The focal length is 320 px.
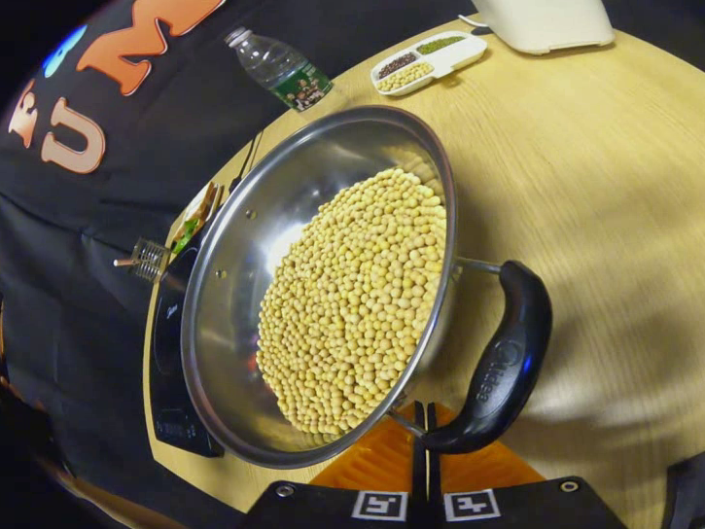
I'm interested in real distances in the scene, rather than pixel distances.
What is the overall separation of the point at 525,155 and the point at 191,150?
734 mm

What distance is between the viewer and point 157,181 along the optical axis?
0.69 meters

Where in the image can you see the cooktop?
(170, 354)

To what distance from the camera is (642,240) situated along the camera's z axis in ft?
0.38

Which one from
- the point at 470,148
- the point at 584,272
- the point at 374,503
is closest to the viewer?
the point at 374,503

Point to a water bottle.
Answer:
[278, 67]

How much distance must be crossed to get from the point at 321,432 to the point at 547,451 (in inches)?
5.15

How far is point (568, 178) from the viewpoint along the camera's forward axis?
158mm

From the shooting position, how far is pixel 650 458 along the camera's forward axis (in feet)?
0.22

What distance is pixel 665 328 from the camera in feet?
0.30

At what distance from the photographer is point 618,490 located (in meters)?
0.07

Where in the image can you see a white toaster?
(531, 0)

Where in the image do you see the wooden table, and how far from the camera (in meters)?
[652, 208], 0.116 meters

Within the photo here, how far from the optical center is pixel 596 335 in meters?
0.11

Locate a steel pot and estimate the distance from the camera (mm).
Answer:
[234,305], 280 mm

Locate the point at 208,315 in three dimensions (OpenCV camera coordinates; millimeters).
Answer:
(-132, 47, 266)

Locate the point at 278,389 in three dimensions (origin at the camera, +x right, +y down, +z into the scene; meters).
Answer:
(-0.058, 0.101, 0.215)

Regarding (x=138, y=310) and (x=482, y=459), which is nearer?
(x=482, y=459)

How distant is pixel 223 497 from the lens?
236 millimetres

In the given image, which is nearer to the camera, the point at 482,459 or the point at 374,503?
the point at 374,503

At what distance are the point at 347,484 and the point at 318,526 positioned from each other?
2.8 centimetres

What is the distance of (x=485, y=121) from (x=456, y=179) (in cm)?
7.5
